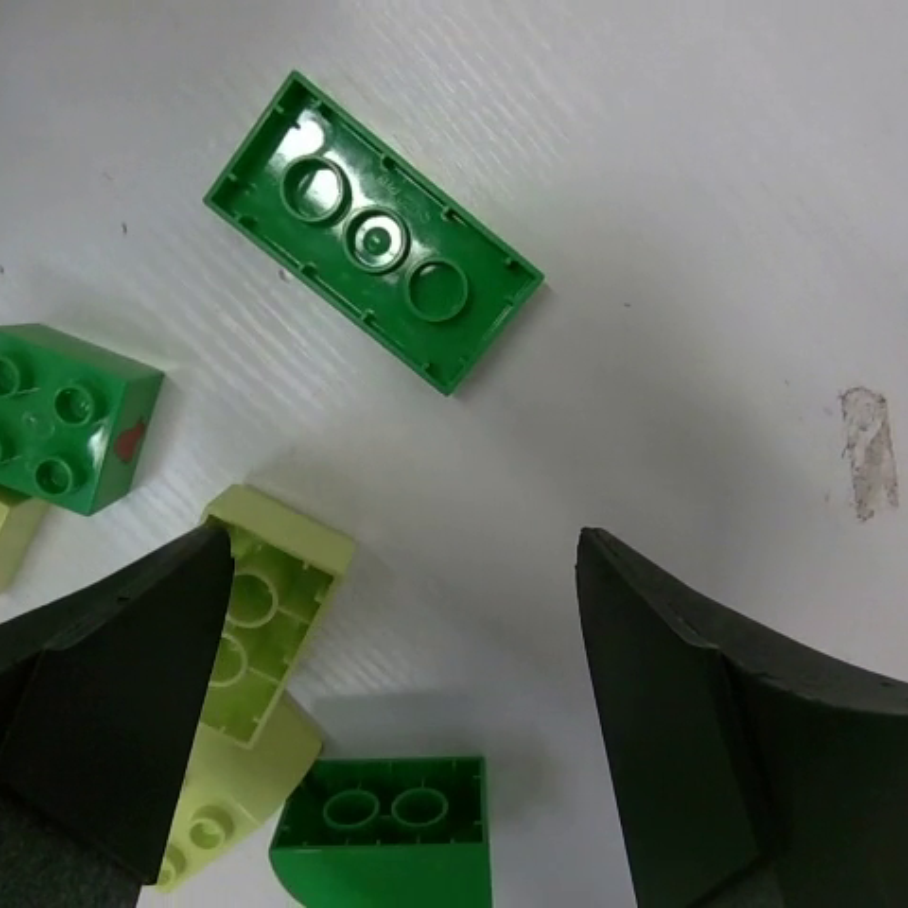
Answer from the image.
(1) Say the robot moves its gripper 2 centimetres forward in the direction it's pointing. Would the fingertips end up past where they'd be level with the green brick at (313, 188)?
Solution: Nope.
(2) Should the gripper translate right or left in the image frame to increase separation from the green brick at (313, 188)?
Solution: right
